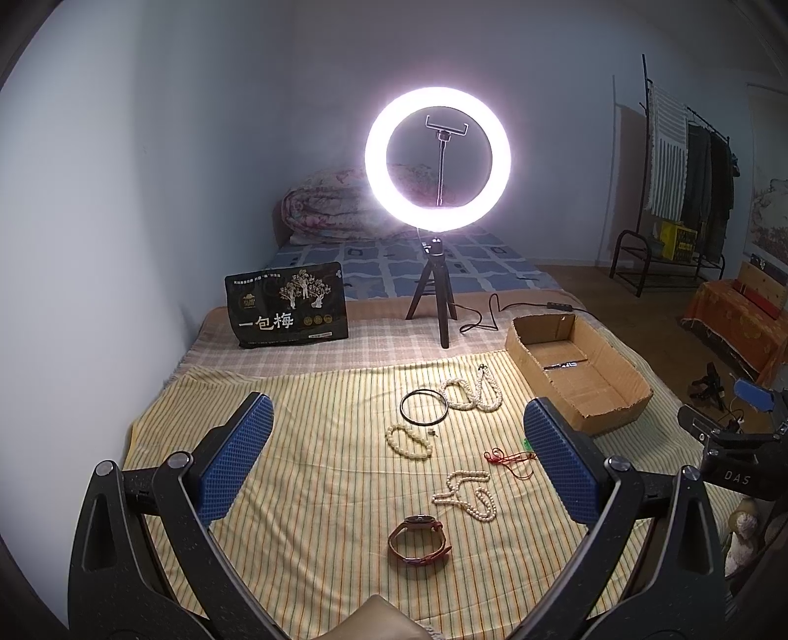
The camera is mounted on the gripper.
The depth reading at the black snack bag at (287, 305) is 56 centimeters.
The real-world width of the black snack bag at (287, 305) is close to 15 centimeters.
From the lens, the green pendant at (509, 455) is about 35 centimeters away.
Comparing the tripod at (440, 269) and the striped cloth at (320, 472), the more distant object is the tripod.
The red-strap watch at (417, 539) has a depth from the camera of 25 centimeters.
